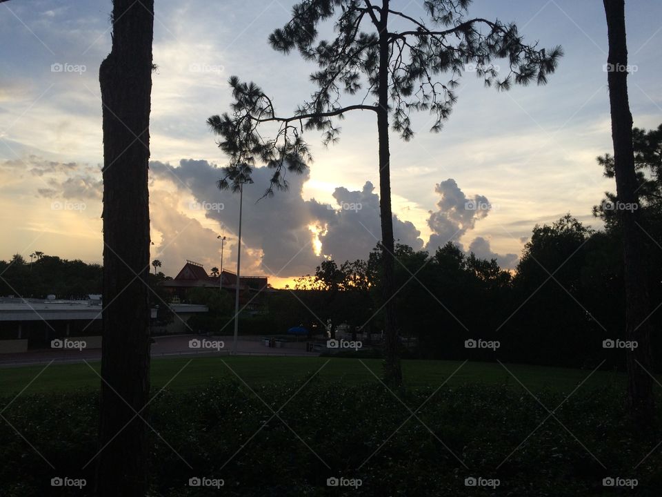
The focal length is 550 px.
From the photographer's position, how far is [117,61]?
4.91 meters

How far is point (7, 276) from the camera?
4947 cm

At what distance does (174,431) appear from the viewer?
20.8 feet

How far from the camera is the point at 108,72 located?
4922 millimetres

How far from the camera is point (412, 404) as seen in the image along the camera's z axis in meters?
8.16

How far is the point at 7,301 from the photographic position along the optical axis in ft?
147

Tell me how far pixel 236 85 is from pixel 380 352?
2972cm

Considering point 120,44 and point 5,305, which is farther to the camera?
point 5,305

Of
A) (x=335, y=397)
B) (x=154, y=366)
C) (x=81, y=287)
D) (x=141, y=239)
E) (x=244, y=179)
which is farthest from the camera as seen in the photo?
(x=81, y=287)

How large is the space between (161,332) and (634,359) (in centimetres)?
5151

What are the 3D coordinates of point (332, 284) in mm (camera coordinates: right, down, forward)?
(174, 3658, 55219)

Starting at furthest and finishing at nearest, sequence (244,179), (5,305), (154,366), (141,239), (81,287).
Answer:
(81,287), (5,305), (154,366), (244,179), (141,239)

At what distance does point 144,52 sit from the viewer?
4980 mm

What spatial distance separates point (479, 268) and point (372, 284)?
15.0m

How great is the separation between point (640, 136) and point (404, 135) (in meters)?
13.8

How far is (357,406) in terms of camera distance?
7.67 metres

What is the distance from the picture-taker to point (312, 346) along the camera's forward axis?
46.5 m

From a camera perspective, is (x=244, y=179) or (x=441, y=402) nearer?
(x=441, y=402)

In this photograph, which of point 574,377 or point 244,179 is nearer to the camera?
point 244,179

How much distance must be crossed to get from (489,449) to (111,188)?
4707mm

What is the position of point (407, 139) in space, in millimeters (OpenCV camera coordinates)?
(1938, -2780, 13898)

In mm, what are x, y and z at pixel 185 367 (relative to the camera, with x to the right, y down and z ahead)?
(-5959, 4860, 22328)

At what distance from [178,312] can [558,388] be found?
155ft
